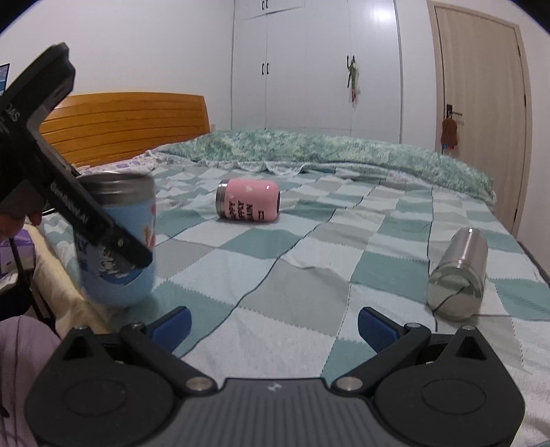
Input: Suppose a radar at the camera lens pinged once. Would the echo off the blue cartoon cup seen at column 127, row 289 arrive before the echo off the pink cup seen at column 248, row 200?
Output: yes
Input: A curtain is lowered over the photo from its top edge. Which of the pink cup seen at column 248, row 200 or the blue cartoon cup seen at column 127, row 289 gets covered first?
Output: the pink cup
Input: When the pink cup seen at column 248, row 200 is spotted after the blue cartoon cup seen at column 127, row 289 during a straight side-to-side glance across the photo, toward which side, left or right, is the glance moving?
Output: right
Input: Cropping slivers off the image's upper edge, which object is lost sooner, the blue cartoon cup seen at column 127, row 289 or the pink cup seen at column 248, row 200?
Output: the pink cup
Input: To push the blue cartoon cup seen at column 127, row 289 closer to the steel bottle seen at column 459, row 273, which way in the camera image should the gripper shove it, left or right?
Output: right
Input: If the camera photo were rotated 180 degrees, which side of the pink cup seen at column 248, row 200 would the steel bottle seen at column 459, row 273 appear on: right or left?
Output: left
